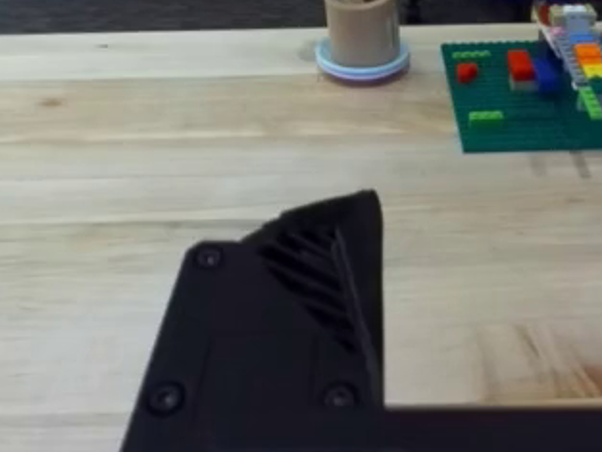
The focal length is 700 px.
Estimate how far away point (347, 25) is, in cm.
55.0
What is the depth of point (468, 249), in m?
0.421
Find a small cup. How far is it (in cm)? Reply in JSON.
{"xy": [366, 43], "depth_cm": 55.8}
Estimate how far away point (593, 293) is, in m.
0.391
